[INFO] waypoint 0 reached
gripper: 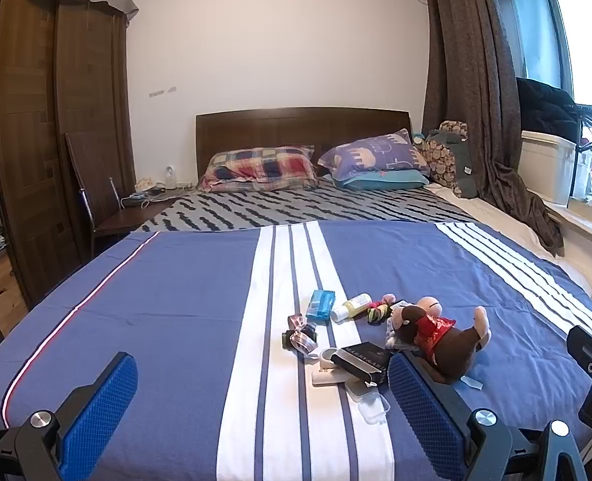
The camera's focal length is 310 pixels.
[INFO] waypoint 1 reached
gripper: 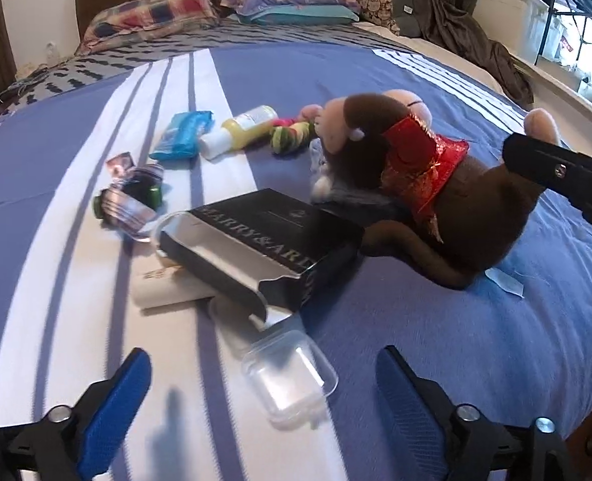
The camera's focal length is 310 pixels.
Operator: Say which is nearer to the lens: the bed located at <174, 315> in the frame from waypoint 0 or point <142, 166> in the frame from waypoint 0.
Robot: The bed located at <174, 315> in the frame from waypoint 0
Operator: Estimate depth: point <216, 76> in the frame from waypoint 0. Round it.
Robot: 1.9 m
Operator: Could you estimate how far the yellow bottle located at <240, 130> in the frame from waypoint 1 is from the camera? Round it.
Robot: 0.3 m
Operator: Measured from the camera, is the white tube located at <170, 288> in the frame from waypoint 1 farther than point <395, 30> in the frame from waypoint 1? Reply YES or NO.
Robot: NO
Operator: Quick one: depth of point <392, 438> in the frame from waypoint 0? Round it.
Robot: 0.3 m
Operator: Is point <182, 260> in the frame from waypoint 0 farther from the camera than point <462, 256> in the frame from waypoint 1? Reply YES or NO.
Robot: YES
